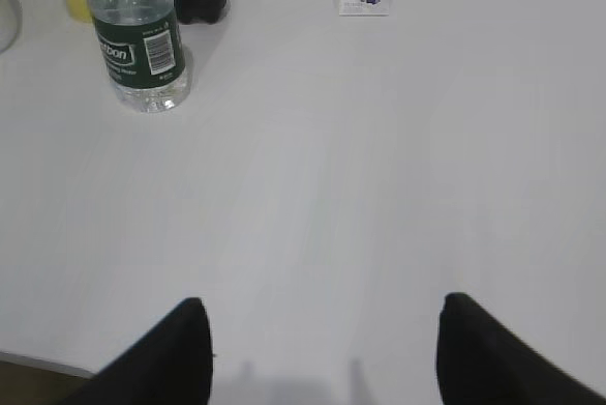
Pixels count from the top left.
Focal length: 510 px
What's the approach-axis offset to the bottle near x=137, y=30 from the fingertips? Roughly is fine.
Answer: around 27 cm
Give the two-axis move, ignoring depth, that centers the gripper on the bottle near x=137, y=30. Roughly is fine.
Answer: 12 cm left / 5 cm up
